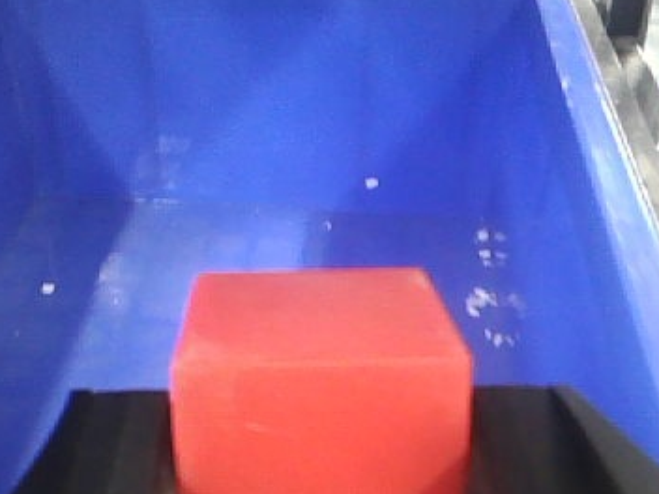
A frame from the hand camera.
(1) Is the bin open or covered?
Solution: The bin is open.
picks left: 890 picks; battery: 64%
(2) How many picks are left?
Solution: There are 890 picks left.
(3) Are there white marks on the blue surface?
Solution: Yes, there are several white marks on the blue surface.
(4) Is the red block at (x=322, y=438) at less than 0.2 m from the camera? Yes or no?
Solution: yes
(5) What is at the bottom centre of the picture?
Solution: It is a red block.
